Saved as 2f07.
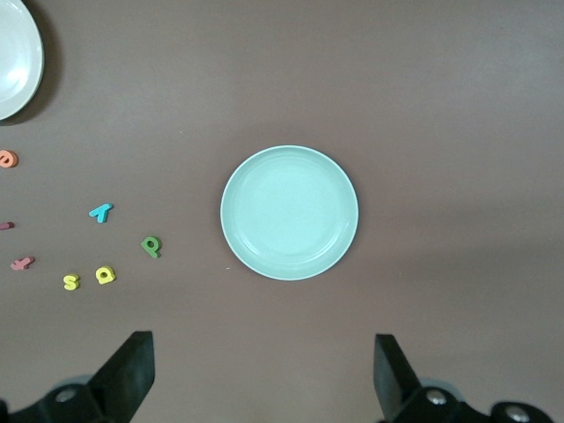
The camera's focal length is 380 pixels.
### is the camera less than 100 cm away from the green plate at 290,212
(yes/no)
Yes.

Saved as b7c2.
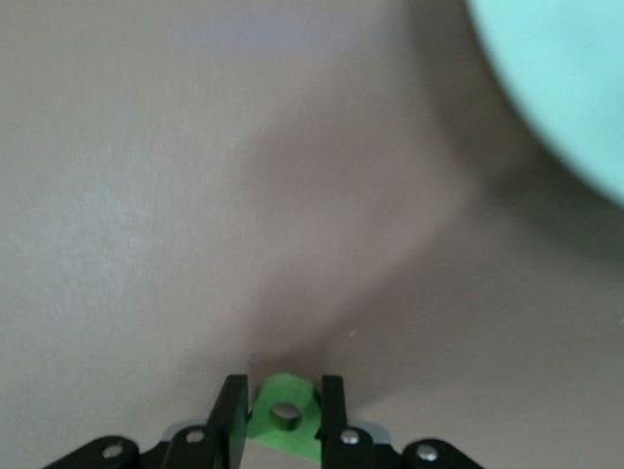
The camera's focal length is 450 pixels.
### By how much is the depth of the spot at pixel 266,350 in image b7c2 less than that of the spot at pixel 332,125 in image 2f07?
37.1 cm.

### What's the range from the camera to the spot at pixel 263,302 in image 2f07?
59.5 cm.

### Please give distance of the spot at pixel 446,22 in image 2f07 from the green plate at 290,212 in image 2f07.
34.2 cm.

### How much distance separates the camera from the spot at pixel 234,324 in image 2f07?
60.5 cm.

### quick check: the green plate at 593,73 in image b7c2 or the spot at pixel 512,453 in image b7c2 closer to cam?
The green plate at 593,73 in image b7c2.

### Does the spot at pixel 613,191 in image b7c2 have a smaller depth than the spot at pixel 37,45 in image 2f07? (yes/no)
Yes.

